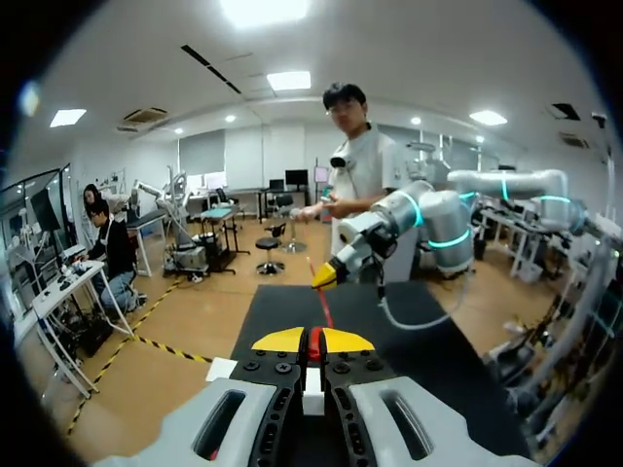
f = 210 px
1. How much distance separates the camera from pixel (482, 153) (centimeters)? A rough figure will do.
400
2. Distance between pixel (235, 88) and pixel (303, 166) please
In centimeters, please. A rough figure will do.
261
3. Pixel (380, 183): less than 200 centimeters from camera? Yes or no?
yes
